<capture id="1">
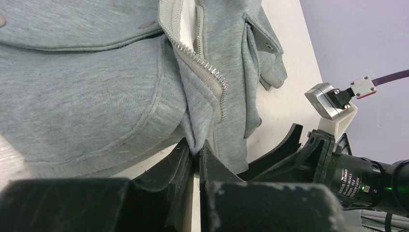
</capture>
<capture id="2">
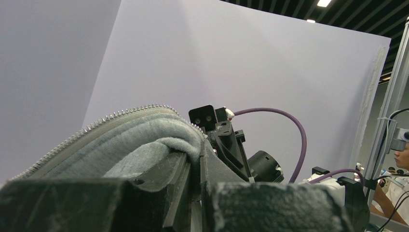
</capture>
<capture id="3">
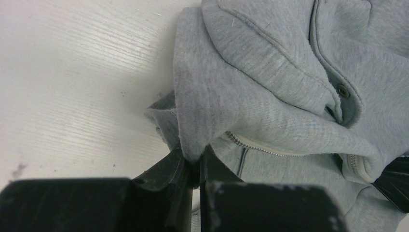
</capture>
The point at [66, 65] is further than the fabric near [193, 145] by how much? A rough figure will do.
The point at [66, 65] is farther from the camera than the fabric near [193, 145] by 79 millimetres.
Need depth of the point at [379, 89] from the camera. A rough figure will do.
The camera sees the point at [379, 89] at a depth of 292 millimetres.
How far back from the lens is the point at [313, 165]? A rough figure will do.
The distance between the camera and the point at [313, 165] comes out to 301 millimetres.
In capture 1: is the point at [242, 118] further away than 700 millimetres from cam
no
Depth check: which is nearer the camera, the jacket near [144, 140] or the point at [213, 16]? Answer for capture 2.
For the jacket near [144, 140] versus the point at [213, 16], closer to the camera is the jacket near [144, 140].
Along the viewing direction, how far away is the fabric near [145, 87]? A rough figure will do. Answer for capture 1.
Looking through the camera, the fabric near [145, 87] is about 130 millimetres away.
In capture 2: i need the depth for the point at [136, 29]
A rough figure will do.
The camera sees the point at [136, 29] at a depth of 844 millimetres.
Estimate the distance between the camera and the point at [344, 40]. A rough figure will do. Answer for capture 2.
From the lens, the point at [344, 40] is about 791 millimetres away.
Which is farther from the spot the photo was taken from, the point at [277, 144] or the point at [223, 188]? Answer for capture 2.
Of the point at [277, 144] and the point at [223, 188], the more distant from the viewpoint is the point at [277, 144].
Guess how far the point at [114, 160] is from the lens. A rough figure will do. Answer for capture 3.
From where the picture was taken, the point at [114, 160] is about 242 millimetres away.
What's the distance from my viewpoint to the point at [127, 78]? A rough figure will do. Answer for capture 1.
The camera sees the point at [127, 78] at a depth of 136 millimetres.
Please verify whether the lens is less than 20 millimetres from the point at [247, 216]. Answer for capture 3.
no
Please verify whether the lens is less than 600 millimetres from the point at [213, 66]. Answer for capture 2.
no
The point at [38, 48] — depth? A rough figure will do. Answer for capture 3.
The picture puts the point at [38, 48] at a depth of 197 millimetres.
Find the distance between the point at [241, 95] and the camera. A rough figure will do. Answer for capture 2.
In camera coordinates, the point at [241, 95] has a depth of 803 millimetres.
